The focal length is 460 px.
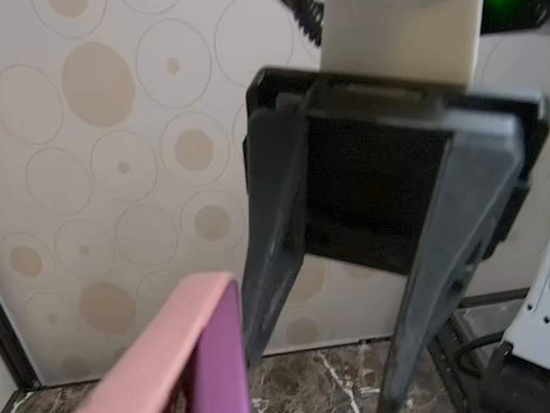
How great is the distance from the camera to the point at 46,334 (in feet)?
2.638

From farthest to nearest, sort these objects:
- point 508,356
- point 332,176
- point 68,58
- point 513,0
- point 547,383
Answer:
point 68,58 > point 508,356 > point 547,383 > point 513,0 > point 332,176

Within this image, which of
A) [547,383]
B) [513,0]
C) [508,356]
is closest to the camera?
[513,0]

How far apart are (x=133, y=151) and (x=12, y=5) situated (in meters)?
0.232

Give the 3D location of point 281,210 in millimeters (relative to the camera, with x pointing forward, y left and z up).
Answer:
(149, -1, -2)

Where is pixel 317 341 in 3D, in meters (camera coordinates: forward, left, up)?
(0.814, -0.072, -0.225)

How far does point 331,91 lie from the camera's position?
0.566ft

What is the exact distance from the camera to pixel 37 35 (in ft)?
2.110

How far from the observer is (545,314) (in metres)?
0.433

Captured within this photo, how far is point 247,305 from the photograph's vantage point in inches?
5.31

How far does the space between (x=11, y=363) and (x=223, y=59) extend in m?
0.634

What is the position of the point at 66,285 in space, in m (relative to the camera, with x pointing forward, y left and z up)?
(0.771, 0.368, -0.130)

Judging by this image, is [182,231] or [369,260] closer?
[369,260]

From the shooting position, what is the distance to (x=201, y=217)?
0.735m

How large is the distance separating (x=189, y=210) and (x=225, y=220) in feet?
0.192

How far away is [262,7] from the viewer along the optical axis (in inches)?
25.35

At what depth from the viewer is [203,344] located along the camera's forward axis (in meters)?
0.074

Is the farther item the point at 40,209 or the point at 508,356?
the point at 40,209

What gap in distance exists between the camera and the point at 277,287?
15.7cm

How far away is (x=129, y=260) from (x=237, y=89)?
312 mm

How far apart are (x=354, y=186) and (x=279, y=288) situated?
48 mm

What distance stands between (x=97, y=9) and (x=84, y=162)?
0.648 feet

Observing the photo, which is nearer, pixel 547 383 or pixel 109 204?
pixel 547 383
